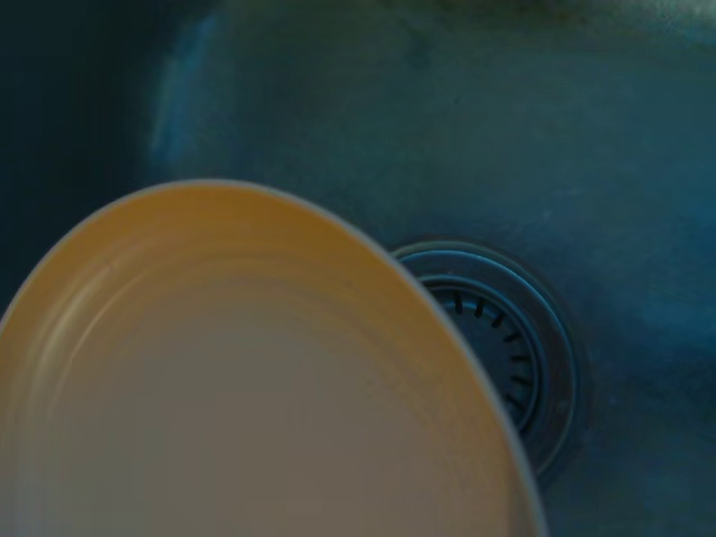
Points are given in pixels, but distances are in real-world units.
The Euclidean distance from the spot at <352, 64> to the spot at <378, 67> measures 1.3 cm.
The distance between the lens and the spot at <378, 67> is 30.9 cm.
The camera is separated from the spot at <352, 64> by 31.4 cm.
